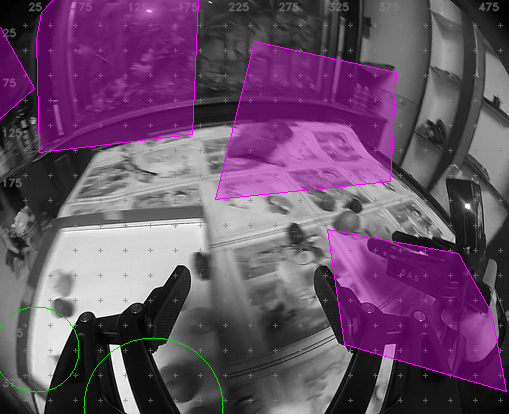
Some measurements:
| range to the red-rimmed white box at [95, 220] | 20.4cm |
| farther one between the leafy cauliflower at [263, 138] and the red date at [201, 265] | The leafy cauliflower |
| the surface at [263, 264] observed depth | 20.7cm |
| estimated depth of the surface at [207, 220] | 25.2cm |
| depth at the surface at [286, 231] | 24.4cm |
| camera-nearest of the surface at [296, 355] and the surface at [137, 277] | The surface at [296, 355] |
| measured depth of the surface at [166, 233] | 22.2cm |
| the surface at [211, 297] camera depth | 17.0cm |
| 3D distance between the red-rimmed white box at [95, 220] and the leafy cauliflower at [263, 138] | 31.0cm |
